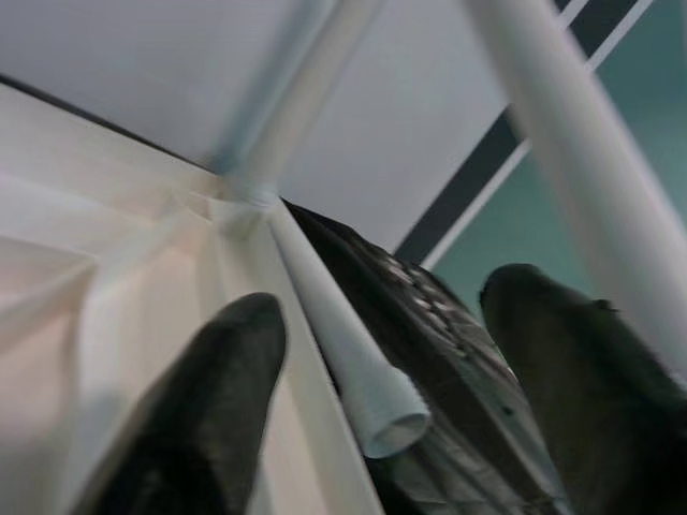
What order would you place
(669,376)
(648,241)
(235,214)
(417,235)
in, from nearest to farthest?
(669,376) < (648,241) < (235,214) < (417,235)

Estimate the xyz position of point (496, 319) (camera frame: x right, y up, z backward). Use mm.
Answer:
(32, -13, -97)

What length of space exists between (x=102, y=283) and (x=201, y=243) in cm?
9.4

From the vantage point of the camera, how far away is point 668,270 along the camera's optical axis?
0.17 m

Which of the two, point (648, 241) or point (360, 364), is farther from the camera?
point (360, 364)

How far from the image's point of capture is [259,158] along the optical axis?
387 millimetres

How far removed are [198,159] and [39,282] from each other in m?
0.37

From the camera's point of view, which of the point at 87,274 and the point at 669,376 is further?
the point at 87,274

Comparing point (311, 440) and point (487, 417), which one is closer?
point (311, 440)

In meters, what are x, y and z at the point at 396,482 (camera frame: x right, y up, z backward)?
(0.026, -0.125, -0.246)

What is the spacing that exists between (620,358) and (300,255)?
33.0 centimetres

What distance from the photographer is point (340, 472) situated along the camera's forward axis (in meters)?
0.20

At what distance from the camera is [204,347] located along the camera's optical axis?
0.234ft

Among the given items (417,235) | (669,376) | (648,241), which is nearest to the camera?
(669,376)

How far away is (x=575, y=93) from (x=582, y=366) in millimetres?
180

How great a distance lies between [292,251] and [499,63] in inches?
8.91

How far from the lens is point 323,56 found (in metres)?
0.36

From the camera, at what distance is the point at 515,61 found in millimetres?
221

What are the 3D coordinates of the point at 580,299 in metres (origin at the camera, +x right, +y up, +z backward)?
(0.041, -0.007, -0.079)

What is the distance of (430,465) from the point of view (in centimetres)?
27.8

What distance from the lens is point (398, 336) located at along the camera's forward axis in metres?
0.41

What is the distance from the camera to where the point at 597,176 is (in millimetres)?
191

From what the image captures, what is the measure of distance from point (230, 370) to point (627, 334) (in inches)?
2.46
